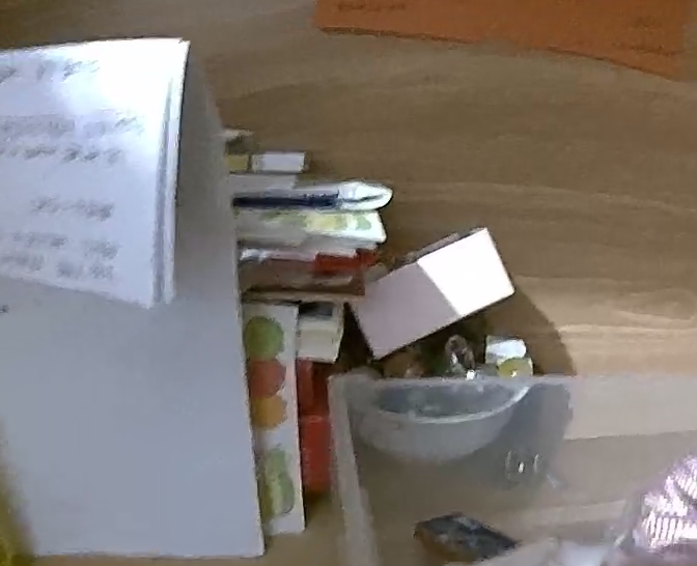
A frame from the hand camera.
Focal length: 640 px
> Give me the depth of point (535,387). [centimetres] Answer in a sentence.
Its depth is about 26.1 cm.
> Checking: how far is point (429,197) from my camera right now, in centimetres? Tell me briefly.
Looks like 34.5 cm.
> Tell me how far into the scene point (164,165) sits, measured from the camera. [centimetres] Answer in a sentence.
Point (164,165) sits about 15.4 cm away.
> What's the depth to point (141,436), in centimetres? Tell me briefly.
Looks like 23.9 cm.
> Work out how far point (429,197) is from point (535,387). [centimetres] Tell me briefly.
12.9 cm
